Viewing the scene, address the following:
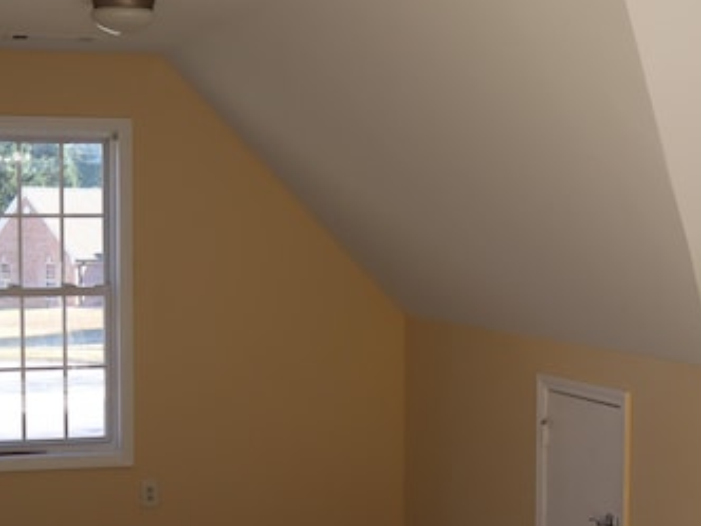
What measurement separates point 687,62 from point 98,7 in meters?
2.25

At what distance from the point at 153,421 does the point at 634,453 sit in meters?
2.50

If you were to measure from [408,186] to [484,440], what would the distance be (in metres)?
1.29

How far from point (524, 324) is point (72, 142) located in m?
2.27

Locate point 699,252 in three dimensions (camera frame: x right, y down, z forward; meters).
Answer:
(0.96, -0.03, 4.20)

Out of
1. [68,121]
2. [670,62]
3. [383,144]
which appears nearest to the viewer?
[670,62]

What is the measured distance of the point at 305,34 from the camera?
508cm

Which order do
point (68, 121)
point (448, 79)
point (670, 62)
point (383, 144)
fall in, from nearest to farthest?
point (670, 62)
point (448, 79)
point (383, 144)
point (68, 121)

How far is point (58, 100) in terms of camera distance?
6.60 m

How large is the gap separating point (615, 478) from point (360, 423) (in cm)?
207

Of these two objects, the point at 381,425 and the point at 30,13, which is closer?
the point at 30,13

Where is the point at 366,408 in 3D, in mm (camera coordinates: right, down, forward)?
(74, 684, 7096)

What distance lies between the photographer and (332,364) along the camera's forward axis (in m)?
7.05

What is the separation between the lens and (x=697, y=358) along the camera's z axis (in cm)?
469

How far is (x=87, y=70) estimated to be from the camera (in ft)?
21.8

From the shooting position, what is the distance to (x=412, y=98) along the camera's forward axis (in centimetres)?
482

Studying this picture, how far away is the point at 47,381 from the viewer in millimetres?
6771

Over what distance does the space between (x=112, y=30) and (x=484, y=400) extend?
2.16 metres

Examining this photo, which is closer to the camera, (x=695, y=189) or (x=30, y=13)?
(x=695, y=189)

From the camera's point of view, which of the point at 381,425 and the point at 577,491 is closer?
the point at 577,491

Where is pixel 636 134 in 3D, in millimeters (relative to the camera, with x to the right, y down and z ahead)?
(735, -331, 3923)

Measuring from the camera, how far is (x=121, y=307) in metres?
6.73

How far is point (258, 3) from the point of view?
513cm
